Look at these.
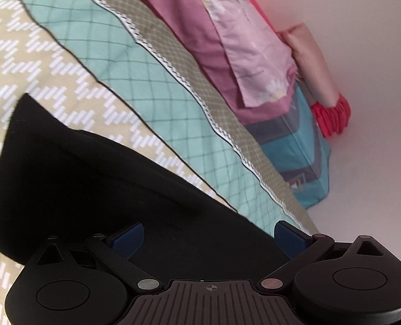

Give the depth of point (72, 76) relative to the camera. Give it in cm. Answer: 17.2 centimetres.
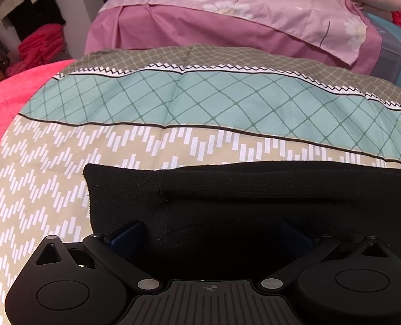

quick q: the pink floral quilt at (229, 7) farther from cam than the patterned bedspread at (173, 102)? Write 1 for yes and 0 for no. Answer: 1
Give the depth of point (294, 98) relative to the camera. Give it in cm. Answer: 19.4 centimetres.
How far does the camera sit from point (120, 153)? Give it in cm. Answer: 18.6 centimetres.
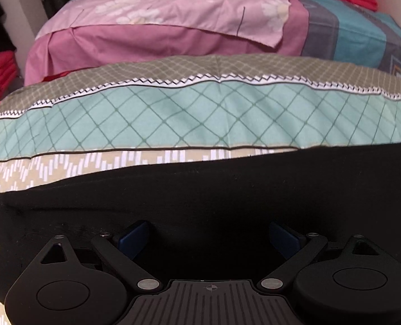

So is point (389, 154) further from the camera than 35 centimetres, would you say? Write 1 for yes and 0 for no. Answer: 0
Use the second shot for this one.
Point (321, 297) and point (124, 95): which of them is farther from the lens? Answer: Point (124, 95).
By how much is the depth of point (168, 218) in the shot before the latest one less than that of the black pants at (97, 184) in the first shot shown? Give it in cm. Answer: 5.0 centimetres.
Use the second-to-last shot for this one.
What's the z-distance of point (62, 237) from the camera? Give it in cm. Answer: 15.1 centimetres.
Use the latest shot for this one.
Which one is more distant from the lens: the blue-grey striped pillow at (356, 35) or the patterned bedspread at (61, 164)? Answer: The blue-grey striped pillow.
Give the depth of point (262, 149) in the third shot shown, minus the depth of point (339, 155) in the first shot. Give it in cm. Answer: -115.4 centimetres.
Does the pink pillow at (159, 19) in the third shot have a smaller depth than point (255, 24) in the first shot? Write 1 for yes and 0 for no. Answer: 1
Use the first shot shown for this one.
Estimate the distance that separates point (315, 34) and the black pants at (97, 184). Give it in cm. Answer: 138.4 centimetres.
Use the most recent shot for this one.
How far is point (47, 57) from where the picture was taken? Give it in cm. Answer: 56.8 centimetres.
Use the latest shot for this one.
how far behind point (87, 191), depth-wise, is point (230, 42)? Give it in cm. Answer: 43.3 centimetres.
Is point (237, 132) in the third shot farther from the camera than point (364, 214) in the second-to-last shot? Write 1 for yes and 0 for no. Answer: 1
